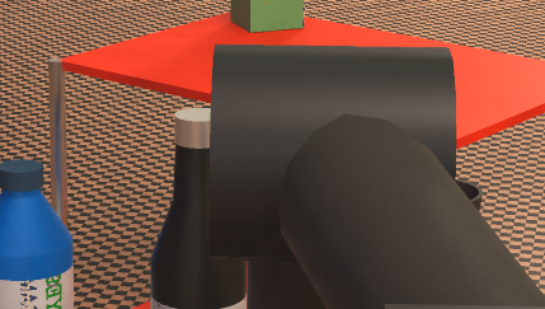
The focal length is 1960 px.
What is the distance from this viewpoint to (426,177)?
82.7 cm

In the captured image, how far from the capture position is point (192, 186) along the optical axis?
118.7 centimetres

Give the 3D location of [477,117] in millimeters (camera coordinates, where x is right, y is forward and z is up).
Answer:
(129, 1242, 23)

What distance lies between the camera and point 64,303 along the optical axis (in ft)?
4.262

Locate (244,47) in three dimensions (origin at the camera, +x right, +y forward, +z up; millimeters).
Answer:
(-13, 908, 50)

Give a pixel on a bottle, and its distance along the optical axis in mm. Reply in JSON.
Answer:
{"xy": [23, 302], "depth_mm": 1281}

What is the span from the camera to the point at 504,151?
1.916 m

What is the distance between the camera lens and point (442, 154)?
2.847 ft

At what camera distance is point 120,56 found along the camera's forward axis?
4.523ft

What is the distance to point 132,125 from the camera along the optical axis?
78.22 inches

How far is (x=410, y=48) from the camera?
35.83 inches
